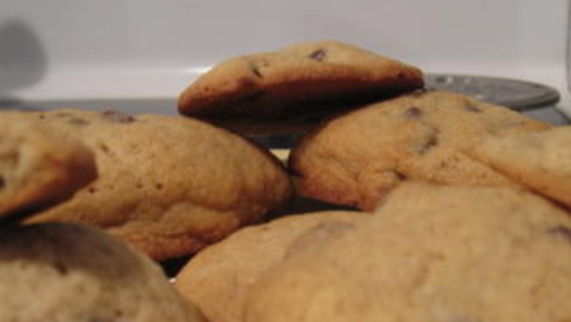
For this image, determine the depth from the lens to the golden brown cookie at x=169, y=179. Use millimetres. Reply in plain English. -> 296 millimetres or so.
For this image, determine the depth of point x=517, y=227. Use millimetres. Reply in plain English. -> 243 millimetres or so.
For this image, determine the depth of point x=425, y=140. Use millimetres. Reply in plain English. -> 303 millimetres or so.
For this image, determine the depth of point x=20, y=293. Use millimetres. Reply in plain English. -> 236 millimetres or so.
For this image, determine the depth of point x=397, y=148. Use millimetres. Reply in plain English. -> 302 millimetres or so.
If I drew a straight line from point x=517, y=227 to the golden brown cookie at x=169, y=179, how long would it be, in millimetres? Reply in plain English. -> Around 91 millimetres.
